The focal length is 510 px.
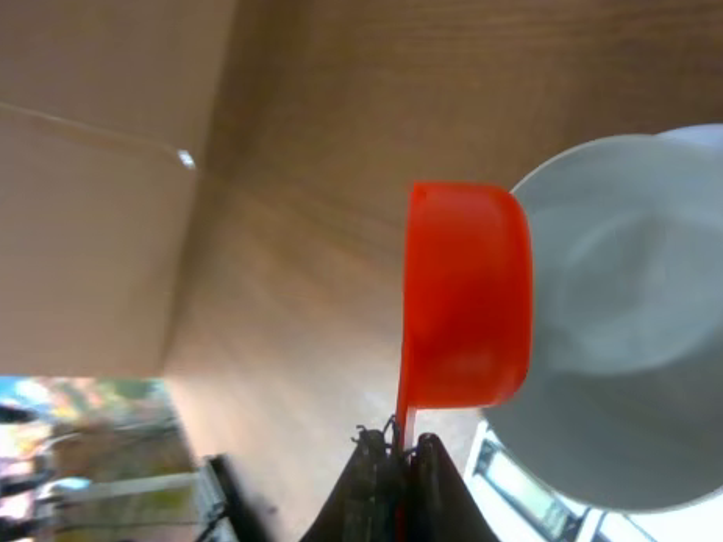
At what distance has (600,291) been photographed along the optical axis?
0.202m

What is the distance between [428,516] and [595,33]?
0.941 ft

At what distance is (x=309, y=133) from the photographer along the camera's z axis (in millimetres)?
549

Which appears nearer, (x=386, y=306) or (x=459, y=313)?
(x=459, y=313)

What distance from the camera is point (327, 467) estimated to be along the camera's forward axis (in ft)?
1.448

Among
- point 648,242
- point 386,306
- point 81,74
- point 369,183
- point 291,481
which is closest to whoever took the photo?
point 648,242

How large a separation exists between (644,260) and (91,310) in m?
0.896

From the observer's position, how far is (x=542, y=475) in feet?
0.550

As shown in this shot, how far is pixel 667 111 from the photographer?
22.8 centimetres

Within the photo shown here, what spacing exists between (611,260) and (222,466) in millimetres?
571

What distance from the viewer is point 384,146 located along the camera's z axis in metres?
0.427

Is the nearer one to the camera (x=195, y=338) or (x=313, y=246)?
(x=313, y=246)

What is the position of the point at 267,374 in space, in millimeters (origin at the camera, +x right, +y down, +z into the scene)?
(-100, 113, 566)

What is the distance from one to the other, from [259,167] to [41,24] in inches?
14.75

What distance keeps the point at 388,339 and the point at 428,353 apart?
29.7cm

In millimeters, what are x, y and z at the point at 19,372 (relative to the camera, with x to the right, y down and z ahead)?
(-550, 164, 869)

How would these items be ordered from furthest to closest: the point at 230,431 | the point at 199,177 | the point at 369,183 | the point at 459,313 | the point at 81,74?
the point at 199,177, the point at 81,74, the point at 230,431, the point at 369,183, the point at 459,313

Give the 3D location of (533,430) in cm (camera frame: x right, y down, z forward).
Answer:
(6.5, 6.0, 18.6)

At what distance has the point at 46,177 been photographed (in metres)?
0.792

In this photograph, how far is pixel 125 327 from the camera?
36.28 inches

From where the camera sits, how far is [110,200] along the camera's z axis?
2.762 ft

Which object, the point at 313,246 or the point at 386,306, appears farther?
the point at 313,246

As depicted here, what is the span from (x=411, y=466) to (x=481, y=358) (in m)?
0.025
